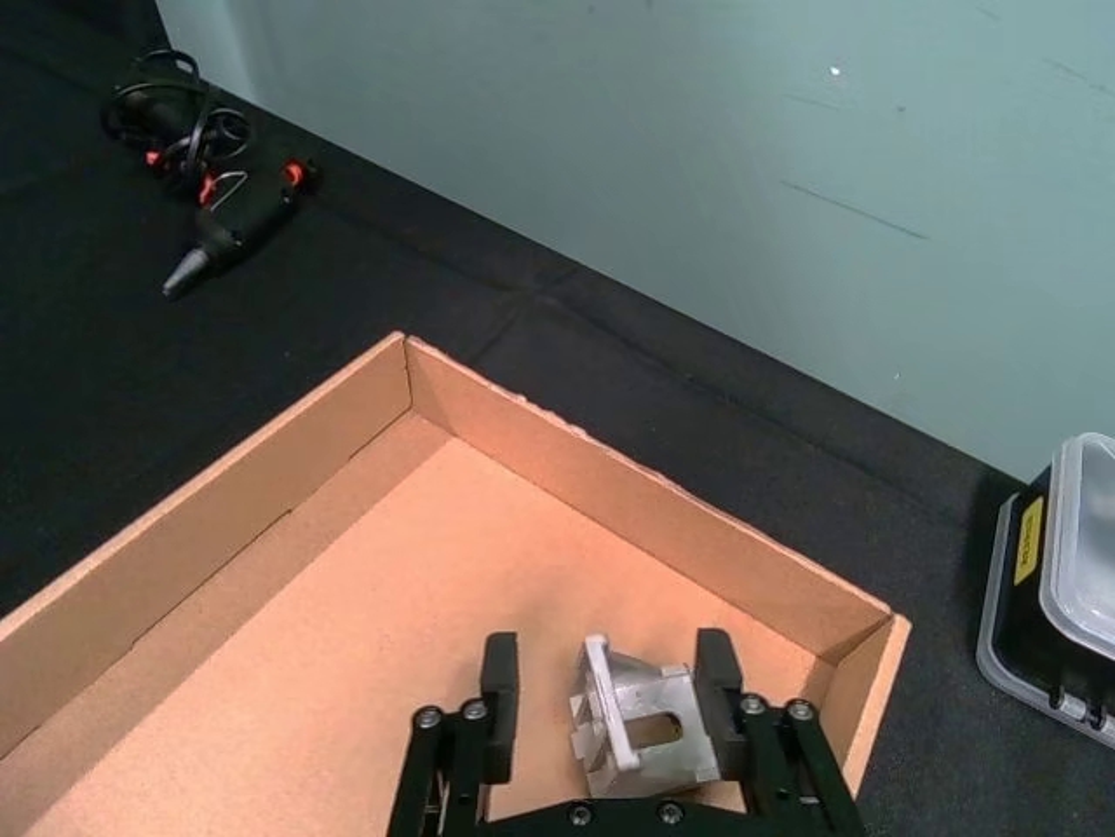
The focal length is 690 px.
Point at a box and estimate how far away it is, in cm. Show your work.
Pixel: (222, 675)
Endpoints: (34, 599), (816, 566)
Size in pixels = √((816 - 34)² + (599 - 566)²) = 783 px
Physical size ≈ 22.3 cm
Distance from the camera = focal length × physical size / size in pixels = 690 × 22.3 / 783 = 19.7 cm
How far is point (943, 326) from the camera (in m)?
0.554
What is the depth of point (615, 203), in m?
0.674
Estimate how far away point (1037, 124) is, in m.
0.440
